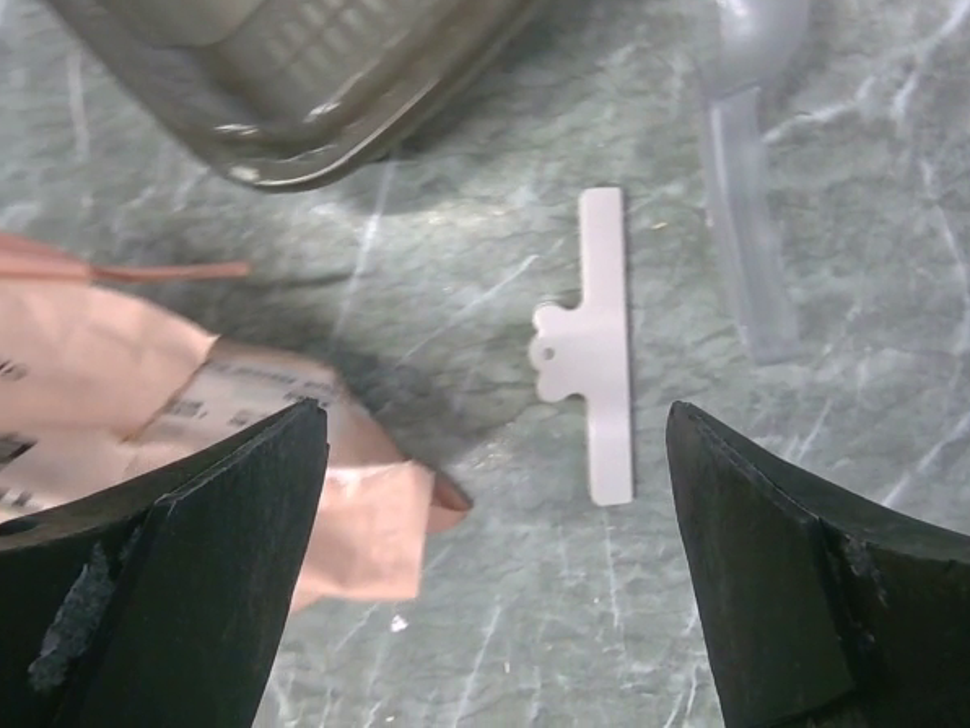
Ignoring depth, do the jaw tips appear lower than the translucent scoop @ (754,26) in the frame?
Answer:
yep
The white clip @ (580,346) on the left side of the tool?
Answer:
nope
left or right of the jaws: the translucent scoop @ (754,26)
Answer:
right
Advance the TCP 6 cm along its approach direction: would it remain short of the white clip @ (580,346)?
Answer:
yep
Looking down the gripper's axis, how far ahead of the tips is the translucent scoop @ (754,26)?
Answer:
around 20 cm
